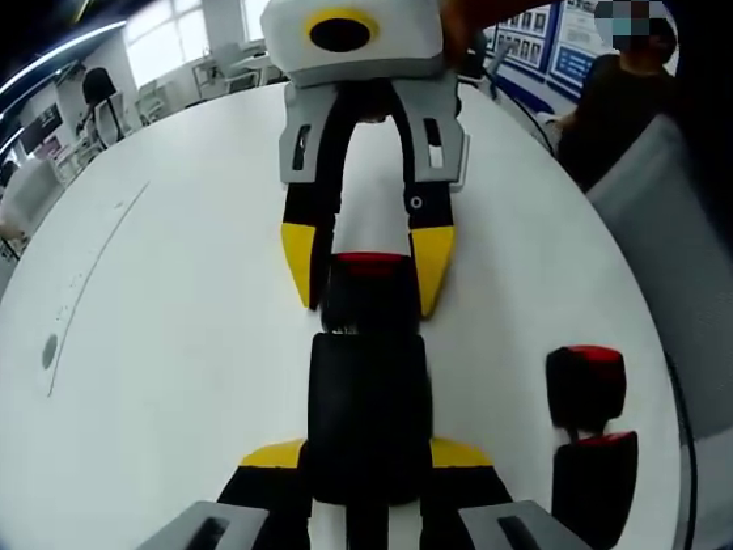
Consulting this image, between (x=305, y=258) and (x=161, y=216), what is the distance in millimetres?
212

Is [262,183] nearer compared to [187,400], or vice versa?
[187,400]

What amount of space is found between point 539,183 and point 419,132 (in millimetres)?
214

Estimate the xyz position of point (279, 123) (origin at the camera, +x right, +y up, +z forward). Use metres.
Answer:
(-0.122, 0.221, 0.343)

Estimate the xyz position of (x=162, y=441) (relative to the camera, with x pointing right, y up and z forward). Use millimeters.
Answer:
(-122, -94, 108)

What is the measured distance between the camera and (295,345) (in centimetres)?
14.8

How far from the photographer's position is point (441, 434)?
11.8cm

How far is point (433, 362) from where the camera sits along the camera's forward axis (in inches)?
5.57

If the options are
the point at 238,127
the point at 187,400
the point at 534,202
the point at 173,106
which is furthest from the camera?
the point at 173,106

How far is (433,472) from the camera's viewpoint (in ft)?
0.235

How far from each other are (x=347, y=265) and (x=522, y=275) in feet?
0.413

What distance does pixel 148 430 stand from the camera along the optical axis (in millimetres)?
111

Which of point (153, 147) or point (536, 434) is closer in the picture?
point (536, 434)

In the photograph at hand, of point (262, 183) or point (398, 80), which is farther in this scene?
point (262, 183)

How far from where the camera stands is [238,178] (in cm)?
25.6

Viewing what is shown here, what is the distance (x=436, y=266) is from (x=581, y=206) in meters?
0.245

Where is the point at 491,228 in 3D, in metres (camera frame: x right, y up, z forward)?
(0.099, 0.039, 0.204)

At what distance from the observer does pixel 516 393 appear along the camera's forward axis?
0.128m

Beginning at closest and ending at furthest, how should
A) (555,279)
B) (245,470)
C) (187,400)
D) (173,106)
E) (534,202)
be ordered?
(245,470)
(187,400)
(555,279)
(534,202)
(173,106)

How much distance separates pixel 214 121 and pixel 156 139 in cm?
16.4

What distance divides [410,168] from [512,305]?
0.107m

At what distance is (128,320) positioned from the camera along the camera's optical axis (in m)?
0.158

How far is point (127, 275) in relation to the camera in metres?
0.186
